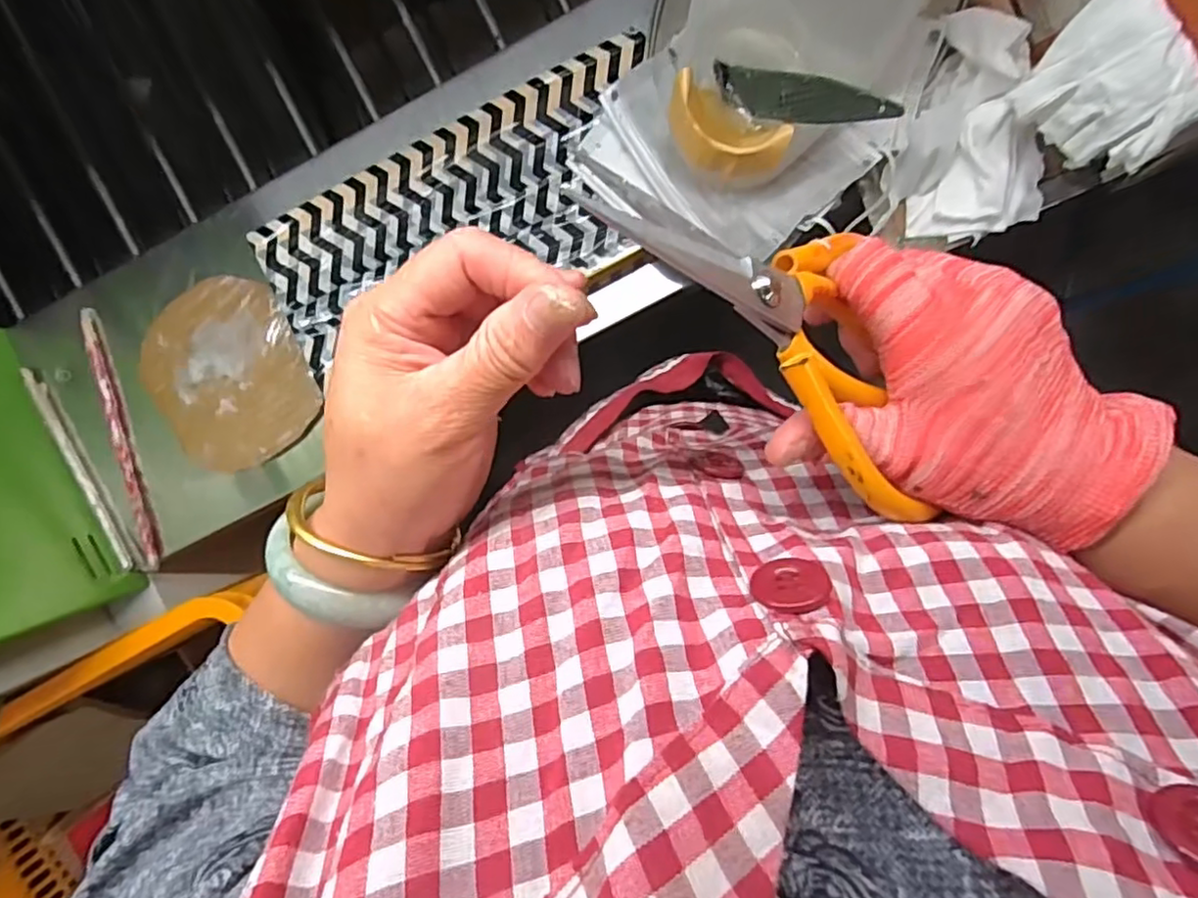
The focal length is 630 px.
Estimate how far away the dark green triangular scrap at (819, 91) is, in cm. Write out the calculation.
Opposite edges: (718, 86), (904, 113)
Physical size ≈ 11.7 cm
Apparent size = √((904 − 718)² + (113 − 86)²) = 188 px
Distance from the camera = focal length × physical size / apparent size = 630 × 11.7 / 188 = 39.2 cm
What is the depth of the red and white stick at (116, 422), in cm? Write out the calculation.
Opposite edges: (86, 307), (157, 570)
Physical size ≈ 23.8 cm
Apparent size = √((157 − 86)² + (570 − 307)²) = 272 px
Distance from the camera = focal length × physical size / apparent size = 630 × 23.8 / 272 = 55.1 cm
